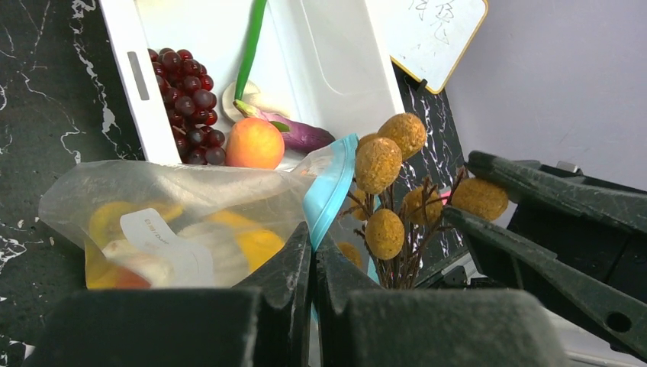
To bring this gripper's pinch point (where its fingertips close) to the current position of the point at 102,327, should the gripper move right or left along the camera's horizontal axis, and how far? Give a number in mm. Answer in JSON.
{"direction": "left", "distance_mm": 19}

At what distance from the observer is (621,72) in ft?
1.947

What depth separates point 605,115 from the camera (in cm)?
62.2

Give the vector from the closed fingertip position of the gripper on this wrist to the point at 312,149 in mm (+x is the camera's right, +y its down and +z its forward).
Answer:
(-5, -71, 315)

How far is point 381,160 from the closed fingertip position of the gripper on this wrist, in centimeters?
4.3

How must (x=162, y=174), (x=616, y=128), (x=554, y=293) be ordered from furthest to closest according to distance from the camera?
(x=616, y=128), (x=162, y=174), (x=554, y=293)

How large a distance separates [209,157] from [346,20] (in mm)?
269

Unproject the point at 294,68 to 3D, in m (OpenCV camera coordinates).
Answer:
(-0.036, -0.184, 0.512)

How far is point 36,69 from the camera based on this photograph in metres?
0.321

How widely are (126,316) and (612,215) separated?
0.171 metres

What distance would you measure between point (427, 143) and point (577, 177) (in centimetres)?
56.0

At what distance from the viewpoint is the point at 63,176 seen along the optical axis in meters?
0.310

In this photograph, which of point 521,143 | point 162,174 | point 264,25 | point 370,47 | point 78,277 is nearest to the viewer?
point 162,174

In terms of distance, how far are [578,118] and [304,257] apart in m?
0.780

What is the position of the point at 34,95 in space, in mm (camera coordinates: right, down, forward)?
(-275, -88, 317)

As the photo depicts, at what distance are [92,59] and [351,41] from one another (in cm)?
31.3

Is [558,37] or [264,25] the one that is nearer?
[264,25]

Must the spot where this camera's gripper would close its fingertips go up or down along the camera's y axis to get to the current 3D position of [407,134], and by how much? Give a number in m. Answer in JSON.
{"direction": "up", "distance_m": 0.043}

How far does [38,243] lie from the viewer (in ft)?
0.991

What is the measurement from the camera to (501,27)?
0.717 meters

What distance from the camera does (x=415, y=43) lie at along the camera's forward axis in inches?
25.34

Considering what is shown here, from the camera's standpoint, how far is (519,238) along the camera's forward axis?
136mm

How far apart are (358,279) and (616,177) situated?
787 mm

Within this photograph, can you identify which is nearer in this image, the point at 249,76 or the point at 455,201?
the point at 455,201

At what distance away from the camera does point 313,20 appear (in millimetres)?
495

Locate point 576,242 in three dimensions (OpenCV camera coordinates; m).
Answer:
(0.129, 0.028, 0.162)
